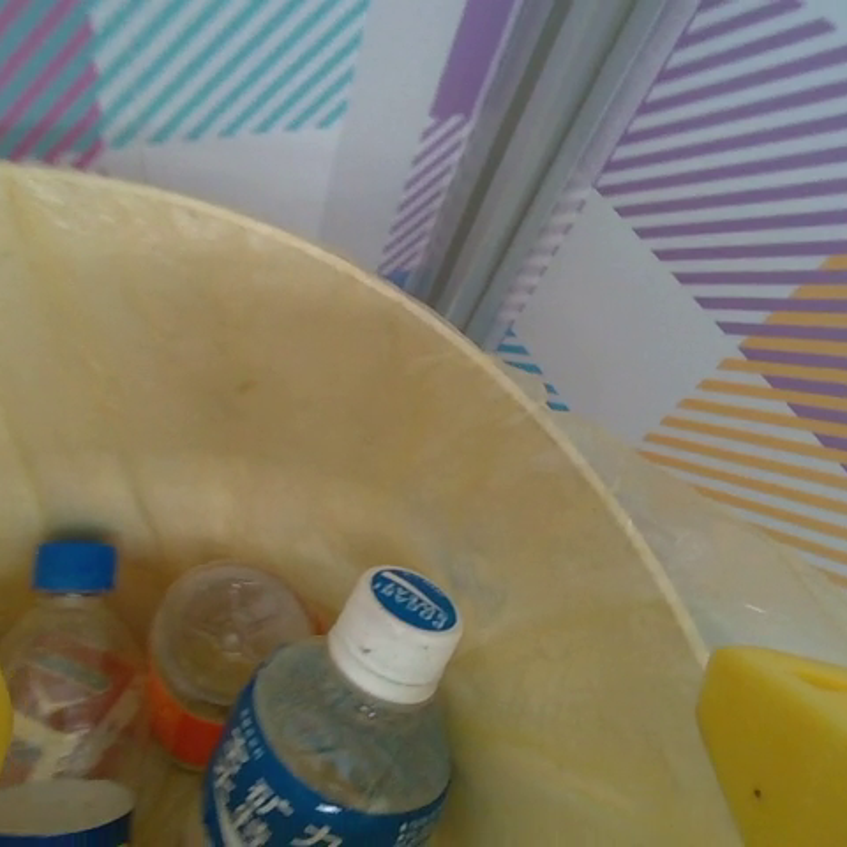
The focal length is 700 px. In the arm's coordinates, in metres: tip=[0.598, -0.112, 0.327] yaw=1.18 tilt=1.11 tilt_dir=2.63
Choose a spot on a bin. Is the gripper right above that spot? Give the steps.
Bin: at (228, 387)
Spot straight below the gripper: (257, 800)
Error right in the picture ~ -0.020 m
Error up in the picture ~ 0.099 m
Picture right, in the arm's axes = (cos(yaw), sin(yaw)) = (cos(1.18), sin(1.18)) = (0.381, 0.925)
Picture up, in the arm's axes = (-sin(yaw), cos(yaw)) = (-0.925, 0.381)
Move = error right * picture right + error up * picture up = -0.020 * (0.381, 0.925) + 0.099 * (-0.925, 0.381) = (-0.099, 0.019) m
Goal = tip + move = (0.598, -0.112) + (-0.099, 0.019) = (0.499, -0.093) m
Length of the move = sqrt((-0.099)**2 + 0.019**2) = 0.101 m
Lined up (within 0.02 m)? 0.101 >= 0.02, so no
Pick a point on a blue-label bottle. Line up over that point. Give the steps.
Blue-label bottle: at (350, 740)
Spot straight below the gripper: (257, 800)
Error right in the picture ~ 0.022 m
Error up in the picture ~ 0.013 m
Picture right, in the arm's axes = (cos(yaw), sin(yaw)) = (cos(1.18), sin(1.18)) = (0.381, 0.925)
Picture up, in the arm's axes = (-sin(yaw), cos(yaw)) = (-0.925, 0.381)
Move = error right * picture right + error up * picture up = 0.022 * (0.381, 0.925) + 0.013 * (-0.925, 0.381) = (-0.004, 0.025) m
Goal = tip + move = (0.598, -0.112) + (-0.004, 0.025) = (0.594, -0.087) m
Length of the move = sqrt((-0.004)**2 + 0.025**2) = 0.025 m
Lined up already (within 0.02 m)? 0.025 >= 0.02, so no
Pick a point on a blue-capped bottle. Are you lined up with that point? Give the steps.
Blue-capped bottle: at (67, 652)
Spot straight below the gripper: (257, 800)
Error right in the picture ~ -0.064 m
Error up in the picture ~ 0.057 m
Picture right, in the arm's axes = (cos(yaw), sin(yaw)) = (cos(1.18), sin(1.18)) = (0.381, 0.925)
Picture up, in the arm's axes = (-sin(yaw), cos(yaw)) = (-0.925, 0.381)
Move = error right * picture right + error up * picture up = -0.064 * (0.381, 0.925) + 0.057 * (-0.925, 0.381) = (-0.077, -0.037) m
Goal = tip + move = (0.598, -0.112) + (-0.077, -0.037) = (0.521, -0.149) m
Length of the move = sqrt((-0.077)**2 + (-0.037)**2) = 0.085 m
Lined up (within 0.02 m)? 0.085 >= 0.02, so no
